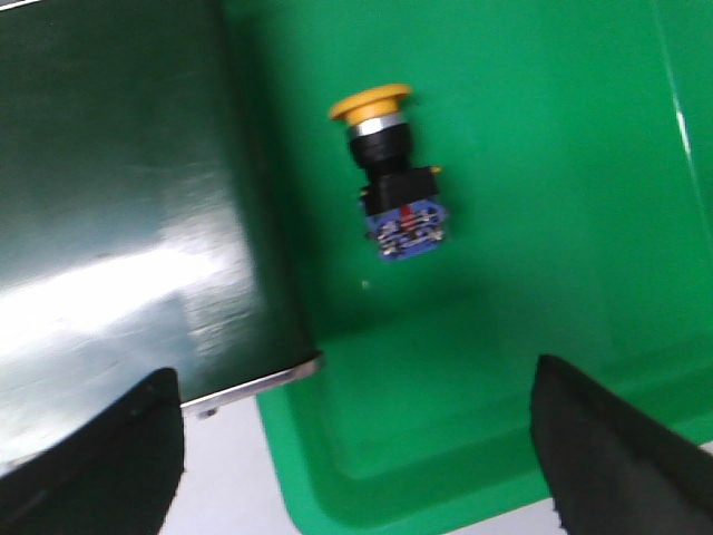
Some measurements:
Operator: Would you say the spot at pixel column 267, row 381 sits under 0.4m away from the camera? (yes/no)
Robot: Yes
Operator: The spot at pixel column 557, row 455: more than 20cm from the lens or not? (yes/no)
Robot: No
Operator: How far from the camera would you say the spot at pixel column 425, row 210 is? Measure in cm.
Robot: Close to 24.8cm.
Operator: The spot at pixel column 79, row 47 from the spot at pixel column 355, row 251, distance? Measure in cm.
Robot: 14.4cm or so.
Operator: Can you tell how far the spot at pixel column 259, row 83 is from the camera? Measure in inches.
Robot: The depth is 10.6in.
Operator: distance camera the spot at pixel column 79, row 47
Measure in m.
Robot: The spot at pixel column 79, row 47 sits about 0.200m away.
